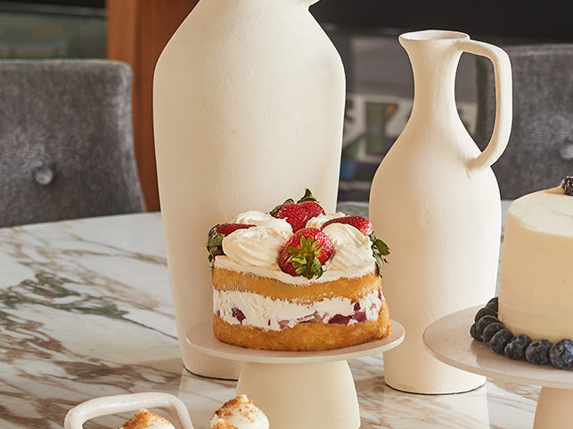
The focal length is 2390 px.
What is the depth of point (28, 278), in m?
2.45
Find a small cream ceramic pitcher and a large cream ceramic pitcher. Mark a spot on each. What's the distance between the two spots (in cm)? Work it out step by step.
Small cream ceramic pitcher: pixel (438, 208), depth ≈ 204.6 cm
Large cream ceramic pitcher: pixel (246, 88), depth ≈ 205.9 cm
Gap across the image ≈ 19.6 cm
Depth gap = 205.9 - 204.6 = 1.3 cm
Straight-line distance = √(gap across the image² + depth gap²) = √(19.6² + 1.3²) = 19.6 cm
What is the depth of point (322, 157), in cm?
210.2
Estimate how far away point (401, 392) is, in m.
2.11
